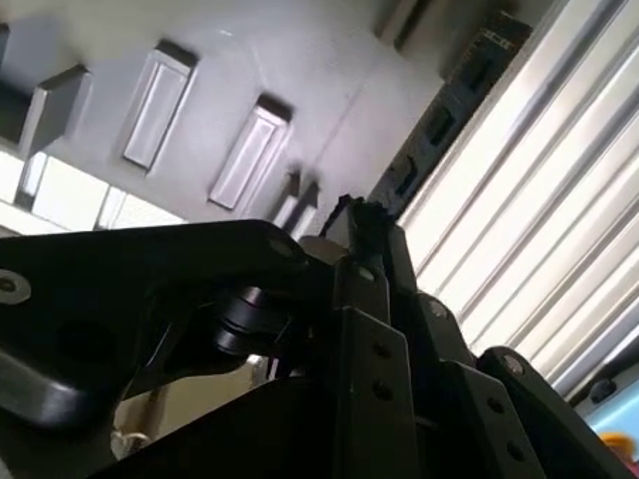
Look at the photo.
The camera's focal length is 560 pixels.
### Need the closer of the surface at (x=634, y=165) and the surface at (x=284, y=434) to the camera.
surface at (x=284, y=434)

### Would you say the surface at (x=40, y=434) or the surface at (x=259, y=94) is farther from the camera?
surface at (x=259, y=94)

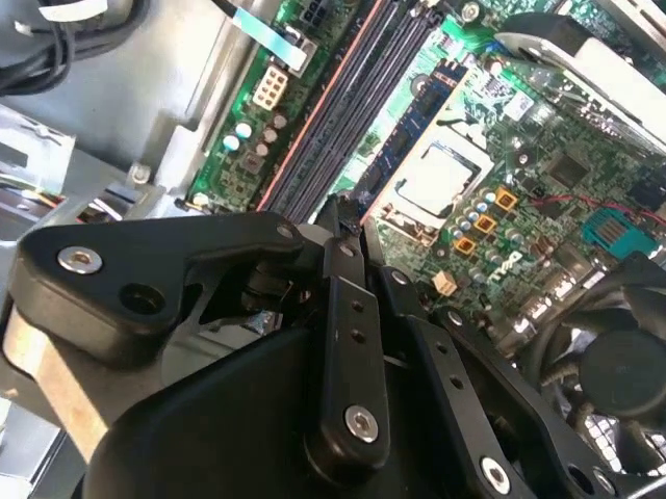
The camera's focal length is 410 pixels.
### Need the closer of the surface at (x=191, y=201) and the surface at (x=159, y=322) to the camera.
surface at (x=159, y=322)

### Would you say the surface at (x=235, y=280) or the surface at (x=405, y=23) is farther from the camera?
surface at (x=405, y=23)

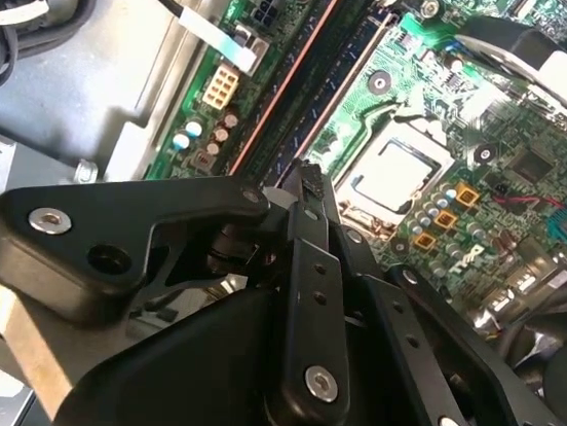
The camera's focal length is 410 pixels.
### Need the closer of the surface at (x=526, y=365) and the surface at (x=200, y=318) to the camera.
surface at (x=200, y=318)

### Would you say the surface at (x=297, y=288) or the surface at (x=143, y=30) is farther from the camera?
surface at (x=143, y=30)

